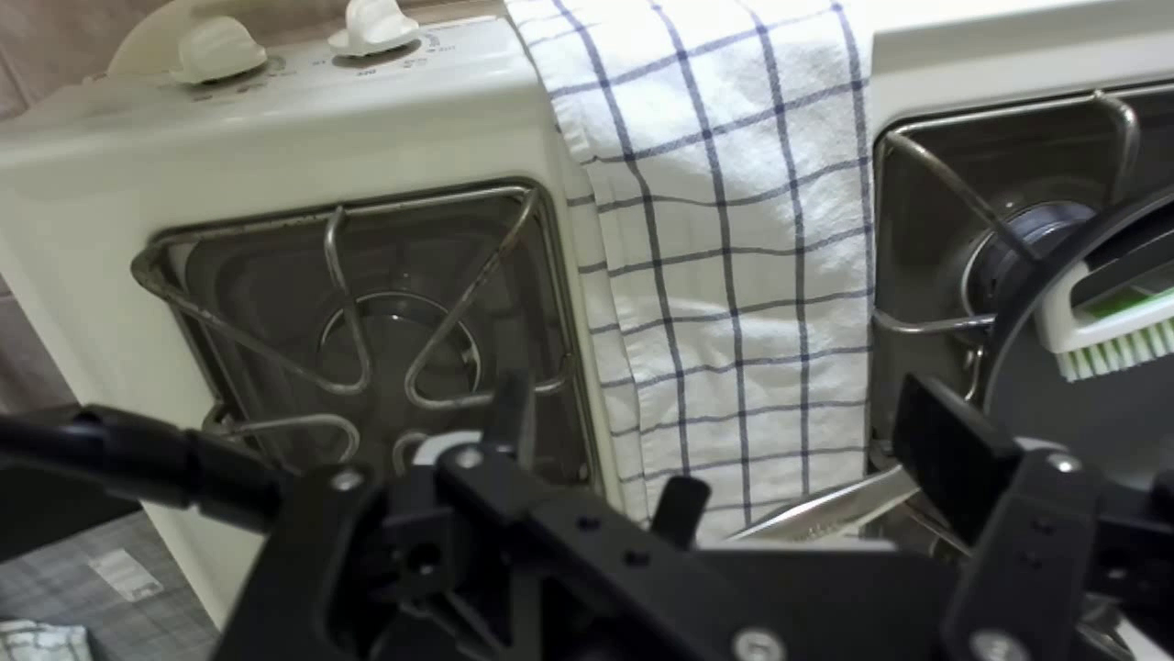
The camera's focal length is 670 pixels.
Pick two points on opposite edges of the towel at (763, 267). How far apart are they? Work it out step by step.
Physical size ≈ 16.1 cm
Edges: (578, 269), (872, 266)
Size in pixels = √((872 − 578)² + (269 − 266)²) = 294 px
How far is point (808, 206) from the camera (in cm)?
34.7
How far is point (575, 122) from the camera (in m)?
0.312
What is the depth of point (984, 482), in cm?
12.6
